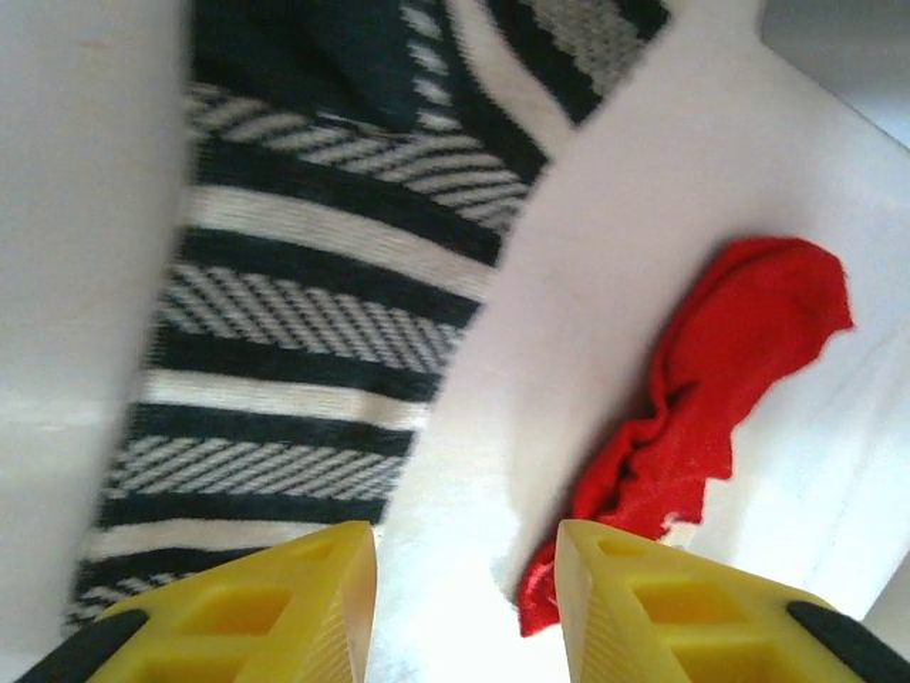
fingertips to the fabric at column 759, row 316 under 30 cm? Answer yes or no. yes
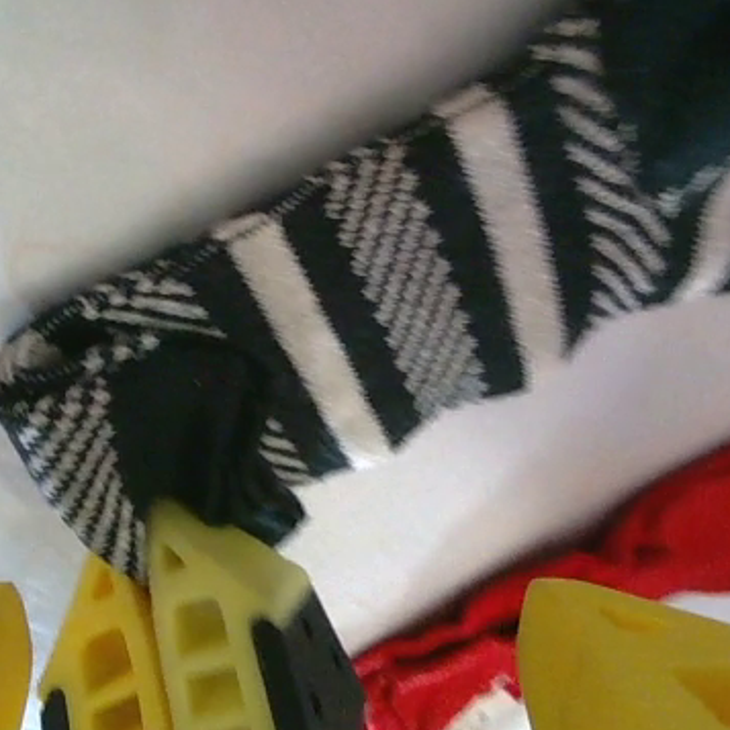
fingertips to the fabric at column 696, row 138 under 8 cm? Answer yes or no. no
